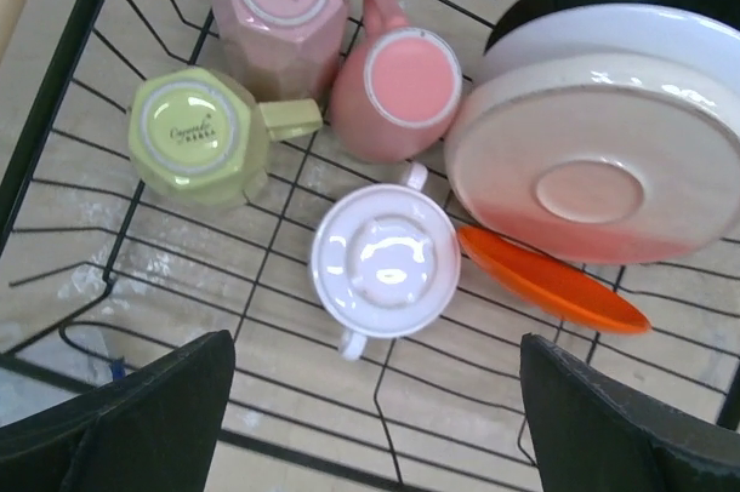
To place the dish rack at (109, 259) at the white mug at (385, 262), the robot would have to move it horizontally to the right in the image.
Which way the yellow-green mug at (203, 129) moves to reach the white mug at (385, 262), left or right in the image: right.
In this shot, the vertical image direction of the yellow-green mug at (203, 129) with respect to the white mug at (385, 262) is up.
The way the yellow-green mug at (203, 129) must go, vertically in the frame, to land at the dish rack at (109, 259) is down.
